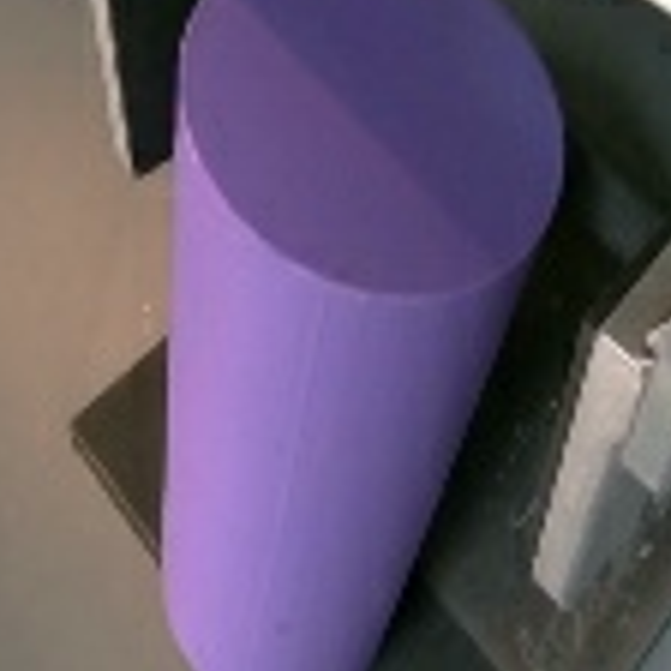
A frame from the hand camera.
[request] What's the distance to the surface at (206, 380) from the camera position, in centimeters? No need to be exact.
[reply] 13 cm.
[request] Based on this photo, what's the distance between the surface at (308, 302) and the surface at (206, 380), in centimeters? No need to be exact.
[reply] 3 cm.
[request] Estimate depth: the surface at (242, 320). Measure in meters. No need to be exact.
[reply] 0.12 m.
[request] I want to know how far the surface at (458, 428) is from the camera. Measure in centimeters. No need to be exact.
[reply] 13 cm.
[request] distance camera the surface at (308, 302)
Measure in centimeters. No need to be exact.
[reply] 11 cm.
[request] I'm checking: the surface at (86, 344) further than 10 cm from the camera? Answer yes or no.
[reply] Yes.
